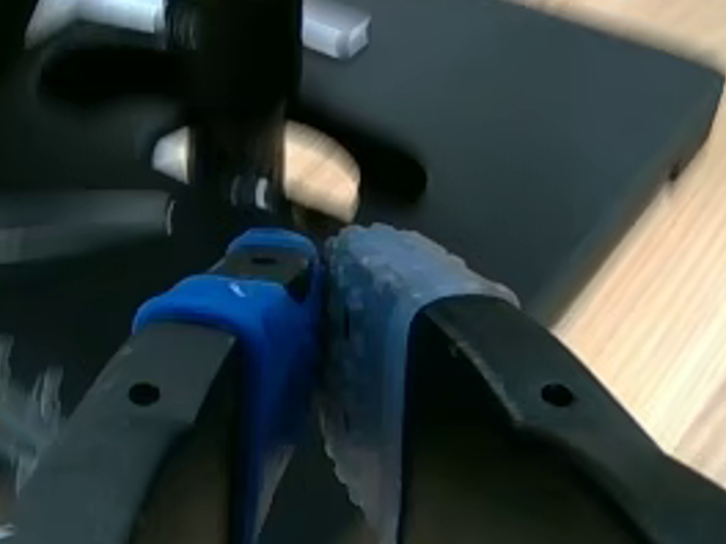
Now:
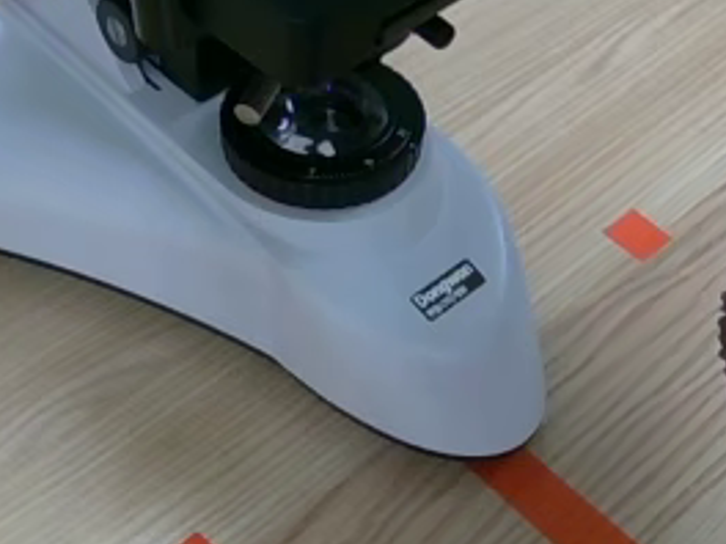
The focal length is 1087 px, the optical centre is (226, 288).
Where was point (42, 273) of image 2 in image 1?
out of view
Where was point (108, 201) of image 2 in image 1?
out of view
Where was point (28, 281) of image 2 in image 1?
out of view
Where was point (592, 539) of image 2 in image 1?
out of view
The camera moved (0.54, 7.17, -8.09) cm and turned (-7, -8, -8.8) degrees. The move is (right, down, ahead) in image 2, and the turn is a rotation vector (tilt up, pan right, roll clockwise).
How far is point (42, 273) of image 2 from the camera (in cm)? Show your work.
Match in image 1: out of view, so can't triangulate
Estimated depth ≈ 41.3 cm
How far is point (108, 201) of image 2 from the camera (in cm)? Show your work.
Match in image 1: out of view, so can't triangulate
Estimated depth ≈ 35.8 cm
